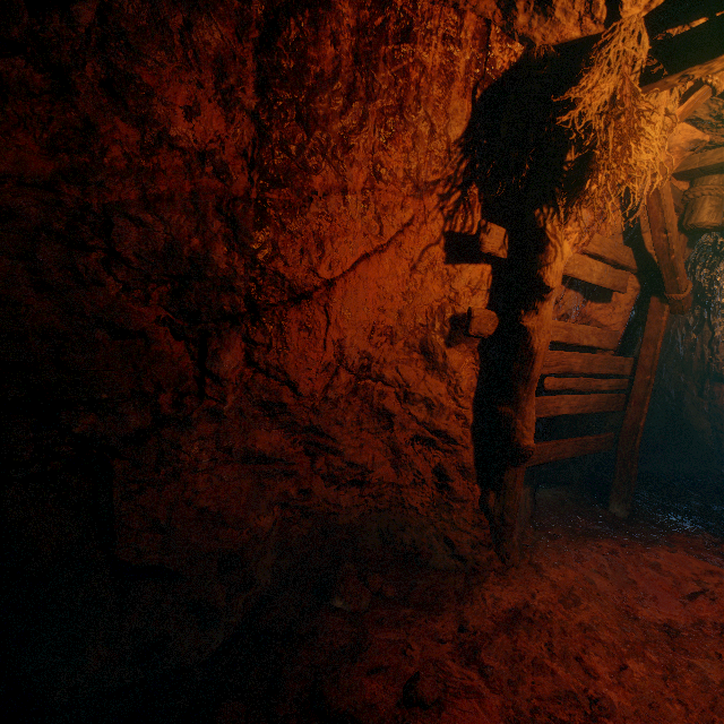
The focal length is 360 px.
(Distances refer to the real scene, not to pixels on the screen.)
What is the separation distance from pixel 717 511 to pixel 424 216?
6.21 metres

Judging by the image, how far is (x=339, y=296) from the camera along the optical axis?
2598mm

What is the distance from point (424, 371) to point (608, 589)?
260 cm

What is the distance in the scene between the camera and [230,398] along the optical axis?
237 cm

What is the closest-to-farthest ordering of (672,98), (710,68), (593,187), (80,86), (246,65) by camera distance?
(80,86), (246,65), (710,68), (672,98), (593,187)

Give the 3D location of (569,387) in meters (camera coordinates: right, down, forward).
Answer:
(2.34, 0.29, 4.09)

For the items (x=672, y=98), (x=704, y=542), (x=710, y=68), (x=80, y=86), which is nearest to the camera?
(x=80, y=86)

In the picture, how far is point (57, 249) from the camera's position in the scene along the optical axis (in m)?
1.78

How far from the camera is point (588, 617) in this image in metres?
2.85

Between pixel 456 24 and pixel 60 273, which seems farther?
pixel 456 24

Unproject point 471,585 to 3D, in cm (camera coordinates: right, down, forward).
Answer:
(92, 188, 305)

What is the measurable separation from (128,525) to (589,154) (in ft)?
13.3

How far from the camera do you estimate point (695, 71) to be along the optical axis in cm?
250

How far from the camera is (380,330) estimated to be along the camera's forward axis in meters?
2.96

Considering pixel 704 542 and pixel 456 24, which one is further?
pixel 704 542

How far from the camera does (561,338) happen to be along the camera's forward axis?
12.5 feet

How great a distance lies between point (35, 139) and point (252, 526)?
8.26 ft

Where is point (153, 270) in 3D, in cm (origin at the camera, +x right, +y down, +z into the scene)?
(-119, -52, 206)

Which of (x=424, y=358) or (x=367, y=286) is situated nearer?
(x=367, y=286)

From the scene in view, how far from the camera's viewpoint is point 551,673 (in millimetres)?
2373

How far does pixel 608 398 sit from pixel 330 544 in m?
3.86

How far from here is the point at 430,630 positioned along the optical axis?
2.64 m

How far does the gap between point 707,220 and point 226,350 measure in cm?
524
